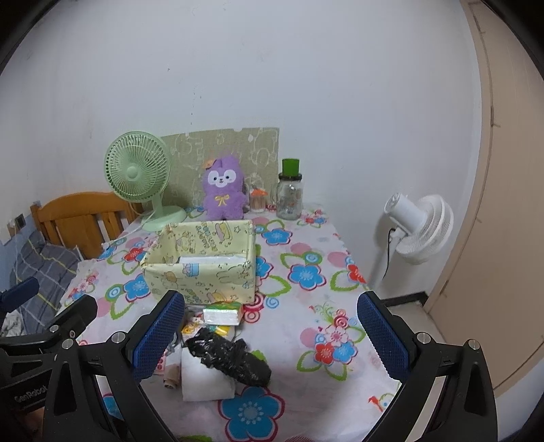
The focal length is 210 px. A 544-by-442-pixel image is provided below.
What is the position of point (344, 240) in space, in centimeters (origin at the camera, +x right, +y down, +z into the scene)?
(32.5, 3.2, 88.2)

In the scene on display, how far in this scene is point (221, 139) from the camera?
0.661 meters

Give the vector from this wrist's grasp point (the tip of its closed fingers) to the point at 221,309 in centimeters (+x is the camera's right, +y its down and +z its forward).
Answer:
(-7.3, 7.6, 16.0)

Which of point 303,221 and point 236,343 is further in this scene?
point 303,221

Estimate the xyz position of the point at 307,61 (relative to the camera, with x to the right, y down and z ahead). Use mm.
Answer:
(126, -581, 527)

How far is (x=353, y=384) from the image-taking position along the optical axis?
22.4 cm

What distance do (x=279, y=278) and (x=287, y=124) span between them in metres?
0.515

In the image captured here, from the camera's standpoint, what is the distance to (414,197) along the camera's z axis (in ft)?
2.588

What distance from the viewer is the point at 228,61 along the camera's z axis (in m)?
0.517

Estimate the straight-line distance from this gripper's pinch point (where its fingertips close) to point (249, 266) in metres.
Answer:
0.198

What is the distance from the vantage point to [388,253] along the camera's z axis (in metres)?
0.726

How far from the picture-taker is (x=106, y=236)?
2.645ft

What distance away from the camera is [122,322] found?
0.302 m

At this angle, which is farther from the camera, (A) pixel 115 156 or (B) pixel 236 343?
(A) pixel 115 156

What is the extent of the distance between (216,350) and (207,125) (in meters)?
0.675

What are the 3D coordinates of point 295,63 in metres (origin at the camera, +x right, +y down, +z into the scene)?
(0.083, -0.570, 0.531)

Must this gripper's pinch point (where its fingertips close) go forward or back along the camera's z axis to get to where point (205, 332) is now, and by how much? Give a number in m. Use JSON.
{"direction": "forward", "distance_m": 0.124}

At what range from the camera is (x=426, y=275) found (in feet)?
3.474

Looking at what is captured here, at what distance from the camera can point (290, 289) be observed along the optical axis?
401 mm

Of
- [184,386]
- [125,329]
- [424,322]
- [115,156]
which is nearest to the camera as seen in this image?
[184,386]

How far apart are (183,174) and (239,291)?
0.555 meters

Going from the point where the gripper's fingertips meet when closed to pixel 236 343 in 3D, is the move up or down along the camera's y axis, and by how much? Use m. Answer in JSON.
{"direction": "down", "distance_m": 0.111}

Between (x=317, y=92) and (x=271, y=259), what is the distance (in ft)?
1.883

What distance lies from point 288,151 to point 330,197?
0.241 metres

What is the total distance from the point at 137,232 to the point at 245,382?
1.977 feet

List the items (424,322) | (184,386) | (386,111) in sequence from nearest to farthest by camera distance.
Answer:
(184,386) → (386,111) → (424,322)

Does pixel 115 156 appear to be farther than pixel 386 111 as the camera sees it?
No
